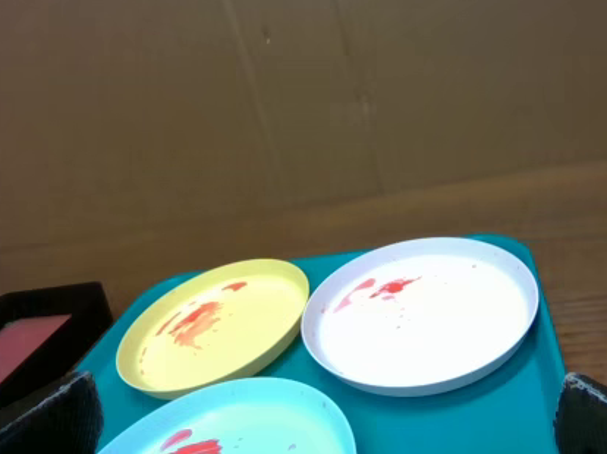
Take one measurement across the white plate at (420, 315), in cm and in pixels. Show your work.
Actual size ≈ 18.1 cm
Edges: (302, 325), (536, 309)
Apparent size = sqrt((536 - 302)^2 + (325 - 309)^2) = 235 px
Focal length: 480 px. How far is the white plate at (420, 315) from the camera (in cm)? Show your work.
Depth = focal length * actual size / apparent size = 480 * 18.1 / 235 = 37.0 cm
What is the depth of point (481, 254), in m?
0.421
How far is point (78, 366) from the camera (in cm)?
47.8
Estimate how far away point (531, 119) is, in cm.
55.6
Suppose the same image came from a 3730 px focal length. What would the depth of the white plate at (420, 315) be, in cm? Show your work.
Depth = focal length * actual size / apparent size = 3730 * 18.1 / 235 = 287.3 cm
